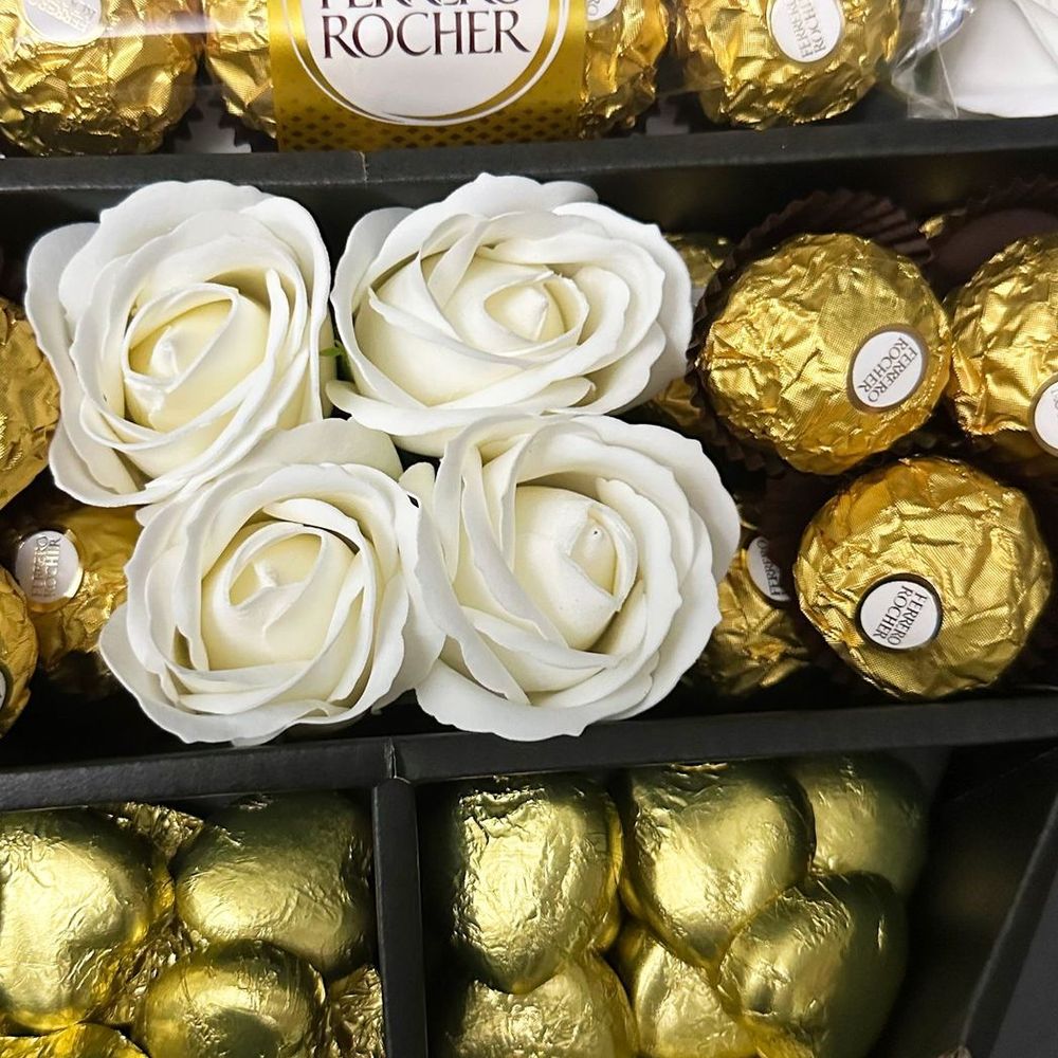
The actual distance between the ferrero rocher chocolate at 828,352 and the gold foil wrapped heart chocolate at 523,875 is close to 8.0 centimeters.
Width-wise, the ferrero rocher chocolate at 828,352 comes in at 3.2 centimeters.
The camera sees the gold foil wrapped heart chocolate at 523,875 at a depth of 20.0 centimeters.
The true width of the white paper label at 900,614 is 1.1 centimeters.
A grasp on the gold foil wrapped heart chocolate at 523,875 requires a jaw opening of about 2.9 centimeters.
